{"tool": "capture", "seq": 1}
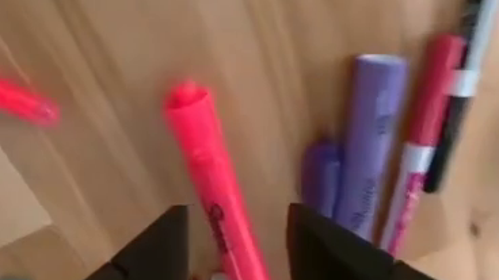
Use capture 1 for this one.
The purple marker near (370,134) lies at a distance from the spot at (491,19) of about 2.8 inches.
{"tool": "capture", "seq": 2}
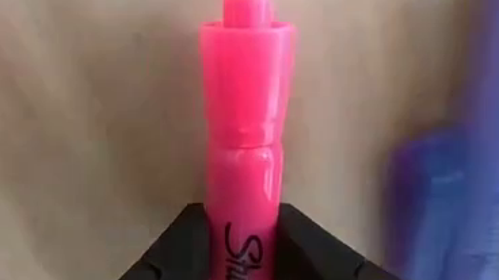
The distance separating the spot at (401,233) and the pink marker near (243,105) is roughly 2.7 inches.
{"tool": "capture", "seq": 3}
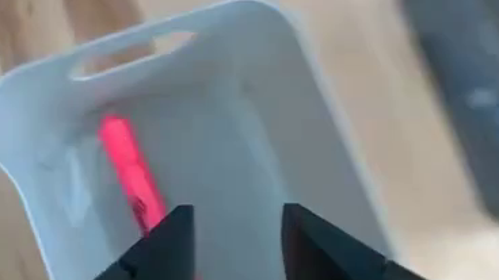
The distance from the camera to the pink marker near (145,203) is 8.9 inches.
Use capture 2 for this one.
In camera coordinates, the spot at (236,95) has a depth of 3.4 inches.
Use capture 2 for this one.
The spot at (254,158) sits 3.5 inches from the camera.
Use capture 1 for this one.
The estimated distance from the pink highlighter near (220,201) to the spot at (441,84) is 4.0 inches.
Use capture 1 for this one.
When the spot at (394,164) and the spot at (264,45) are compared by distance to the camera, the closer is the spot at (264,45).
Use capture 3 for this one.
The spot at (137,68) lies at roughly 8.3 inches from the camera.
